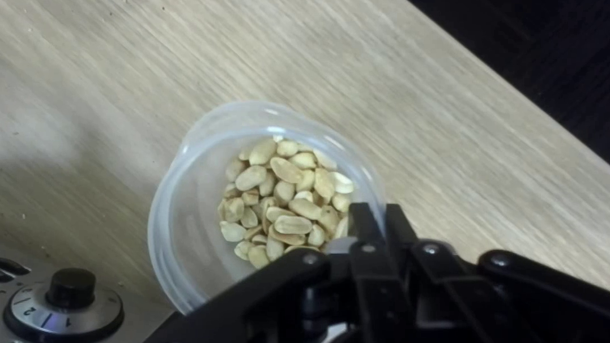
Depth estimate for the spot at (158, 84), please. Measure in centimeters. Answer in a sentence.
Answer:
The camera is separated from the spot at (158, 84) by 23.1 centimetres.
Estimate, in the real 3D scene, the distance from the spot at (252, 282) to the numbered dial at (70, 290). Measure in centimeters. Answer in a sentence.
Answer:
The distance of the spot at (252, 282) from the numbered dial at (70, 290) is about 13.4 centimetres.
Would you say the spot at (581, 331) or the numbered dial at (70, 290) is farther from the camera? Answer in a sentence.
Answer:
Of the spot at (581, 331) and the numbered dial at (70, 290), the one sitting further away is the numbered dial at (70, 290).
Can you tell me whether the spot at (319, 230) or the spot at (71, 84) is closer to the camera? Answer in a sentence.
Answer:
Comparing how far the spot at (319, 230) and the spot at (71, 84) are from the camera, the nearer is the spot at (319, 230).
